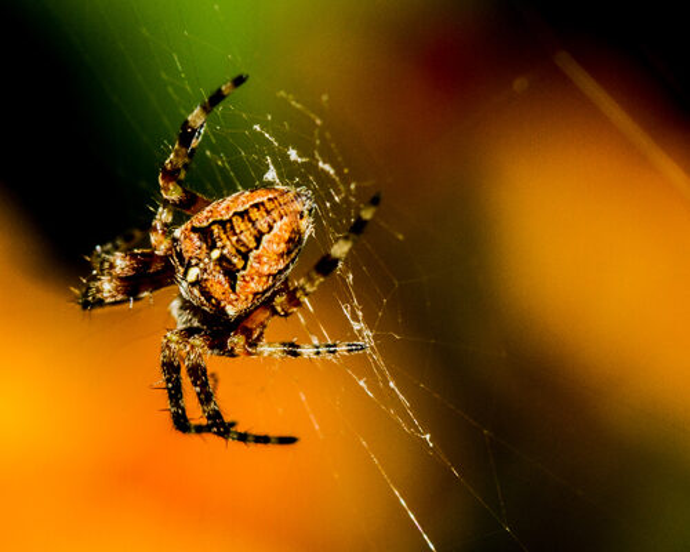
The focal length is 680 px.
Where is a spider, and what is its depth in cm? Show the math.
Position in the image: (218, 276)
Edge pixels: (210, 431), (235, 77)
Span in pixels = √((235 - 210)² + (431 - 77)²) = 355 px
Real span ≈ 2.6 cm
Depth = focal length · real span / span in pixels = 680 · 2.6 / 355 = 5.0 cm
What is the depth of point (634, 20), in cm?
6.2
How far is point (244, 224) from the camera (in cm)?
4.6
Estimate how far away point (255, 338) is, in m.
0.05
